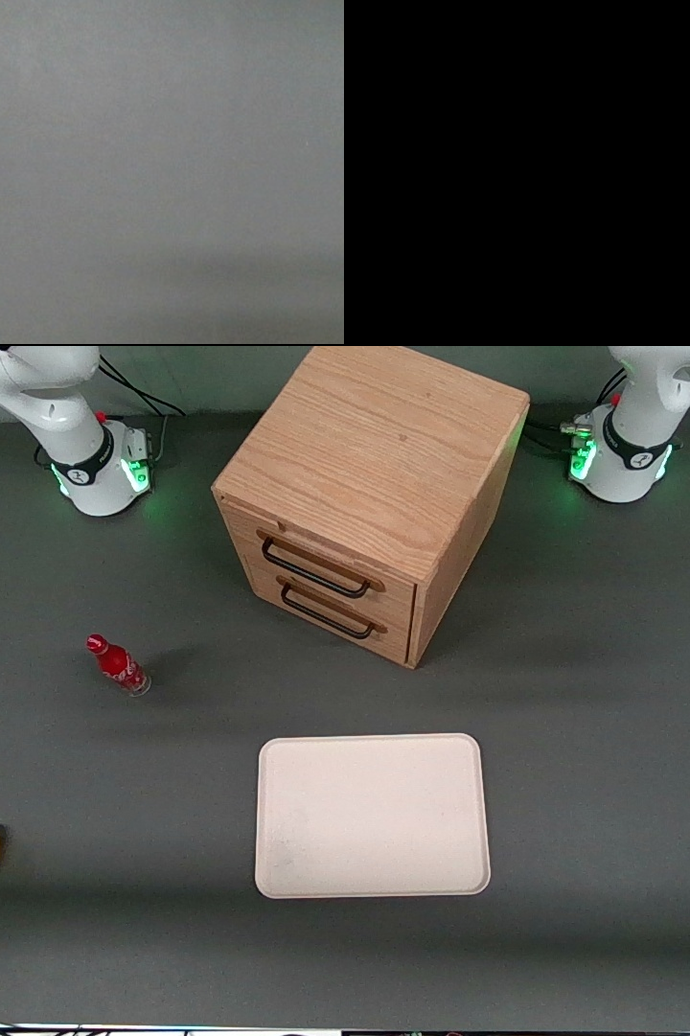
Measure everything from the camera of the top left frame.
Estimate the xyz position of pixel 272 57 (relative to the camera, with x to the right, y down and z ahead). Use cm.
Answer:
(10.5, -12.0, 57.1)

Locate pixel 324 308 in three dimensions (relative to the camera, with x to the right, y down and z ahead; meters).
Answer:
(0.178, 0.160, 0.603)

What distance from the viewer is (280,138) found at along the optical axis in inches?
22.84

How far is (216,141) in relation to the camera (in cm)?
57.7

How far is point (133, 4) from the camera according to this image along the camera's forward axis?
55.9 centimetres

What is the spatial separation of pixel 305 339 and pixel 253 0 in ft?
1.258

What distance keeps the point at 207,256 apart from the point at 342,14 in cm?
29.3

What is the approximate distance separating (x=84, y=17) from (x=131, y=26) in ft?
0.163

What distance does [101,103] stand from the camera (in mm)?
568

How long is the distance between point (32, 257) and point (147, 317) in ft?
0.495

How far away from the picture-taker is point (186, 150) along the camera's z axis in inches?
22.70

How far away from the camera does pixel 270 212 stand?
58.8cm

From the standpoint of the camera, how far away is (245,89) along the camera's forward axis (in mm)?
573

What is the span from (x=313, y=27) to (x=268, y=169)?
154mm

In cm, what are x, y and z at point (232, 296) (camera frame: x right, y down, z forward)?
(7.0, 14.5, 59.6)

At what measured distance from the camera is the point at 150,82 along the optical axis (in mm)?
568

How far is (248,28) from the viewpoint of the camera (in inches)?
22.33
